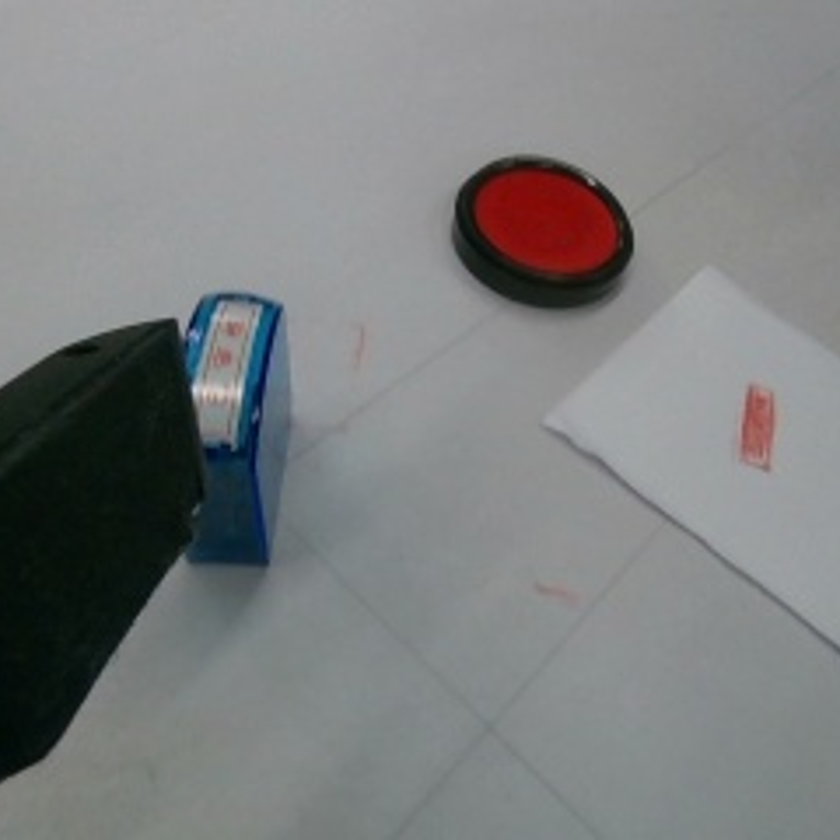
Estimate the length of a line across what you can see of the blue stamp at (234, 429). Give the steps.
Physical size ≈ 6.8 cm
Endpoints: (234, 295), (234, 561)
Size in pixels = 561 − 295 = 266 px
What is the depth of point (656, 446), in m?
0.253
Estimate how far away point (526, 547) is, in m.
0.221
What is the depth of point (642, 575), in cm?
22.5
